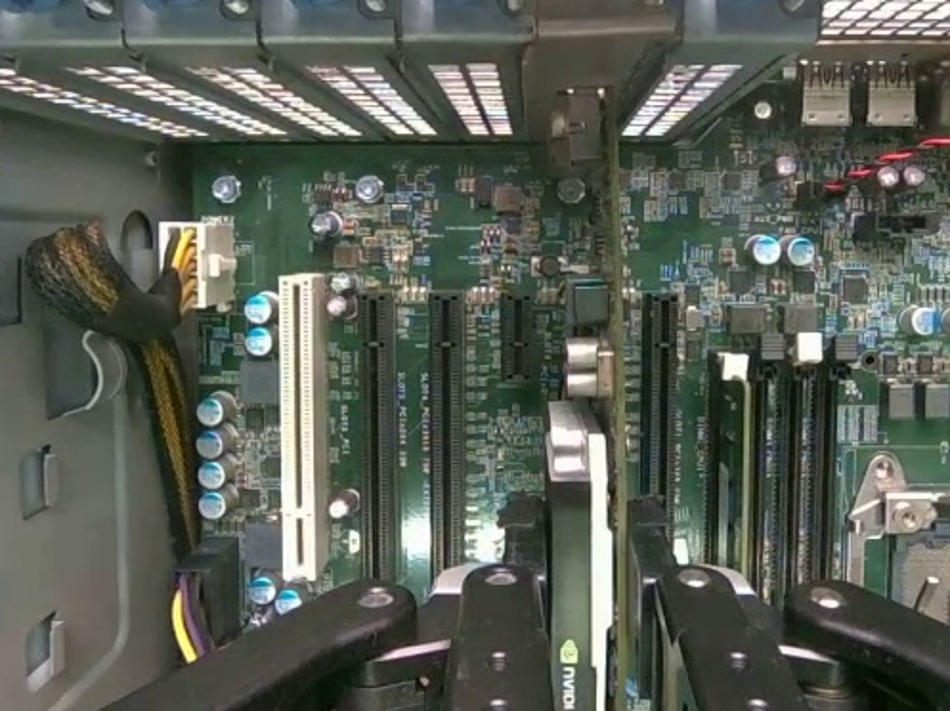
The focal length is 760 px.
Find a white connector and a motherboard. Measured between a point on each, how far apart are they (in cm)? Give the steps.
White connector: pixel (302, 291), depth ≈ 20.8 cm
Motherboard: pixel (876, 377), depth ≈ 22.1 cm
Gap in the image plane ≈ 16.7 cm
Depth gap = 22.1 − 20.8 = 1.3 cm
Straight-line distance = √(gap in the image plane² + depth gap²) = √(16.7² + 1.3²) = 16.8 cm
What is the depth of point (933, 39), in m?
0.18
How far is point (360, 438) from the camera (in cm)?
22.1
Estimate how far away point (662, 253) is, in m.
0.22
